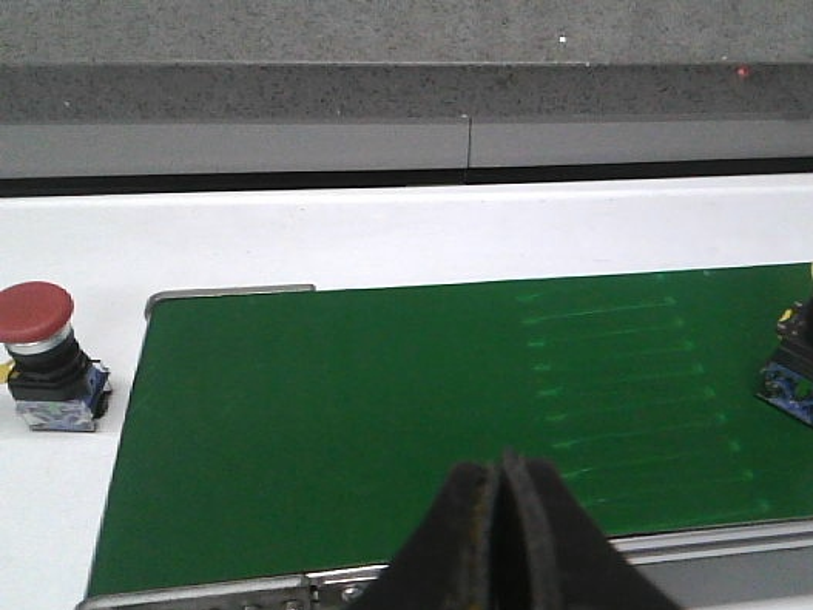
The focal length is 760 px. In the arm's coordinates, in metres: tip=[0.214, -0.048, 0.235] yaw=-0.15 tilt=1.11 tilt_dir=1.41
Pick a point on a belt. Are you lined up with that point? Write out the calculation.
Belt: at (387, 448)
Where the gripper would land if it went straight down: below the image
Error right in the image ≈ -0.034 m
Error up in the image ≈ 0.127 m
Image right, in the arm's axes = (cos(yaw), sin(yaw)) = (cos(-0.15), sin(-0.15)) = (0.989, -0.149)
Image up, in the arm's axes = (-sin(yaw), cos(yaw)) = (0.149, 0.989)
Move = error right × image right + error up × image up = -0.034 × (0.989, -0.149) + 0.127 × (0.149, 0.989) = (-0.015, 0.131) m
Goal = tip + move = (0.214, -0.048) + (-0.015, 0.131) = (0.199, 0.083) m
Length of the move = √((-0.015)² + 0.131²) = 0.132 m
Lined up (within 0.02 m)? 0.132 ≥ 0.02, so no
